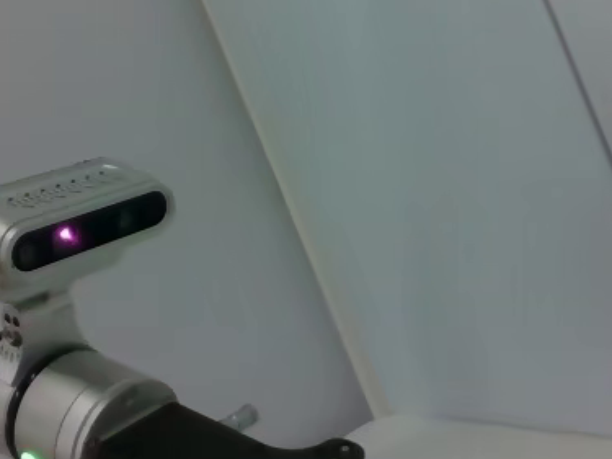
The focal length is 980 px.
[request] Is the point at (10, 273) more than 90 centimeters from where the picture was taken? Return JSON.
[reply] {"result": false}
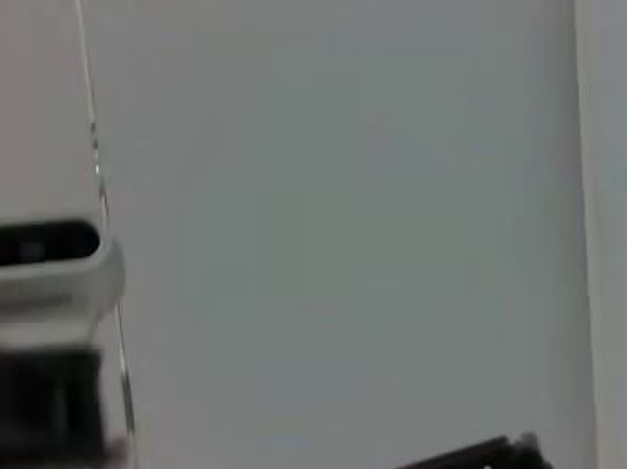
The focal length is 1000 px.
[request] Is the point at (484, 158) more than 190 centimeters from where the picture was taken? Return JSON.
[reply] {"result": false}
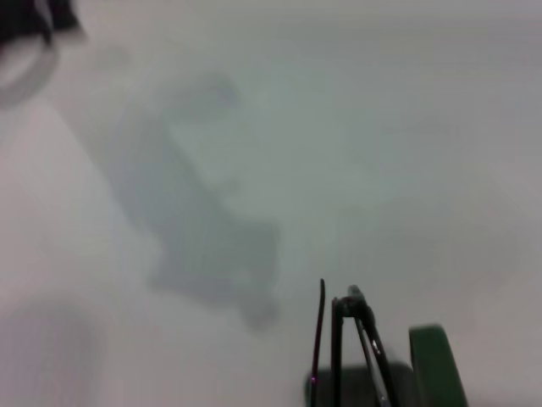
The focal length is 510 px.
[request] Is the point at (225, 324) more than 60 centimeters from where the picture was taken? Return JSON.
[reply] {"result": false}
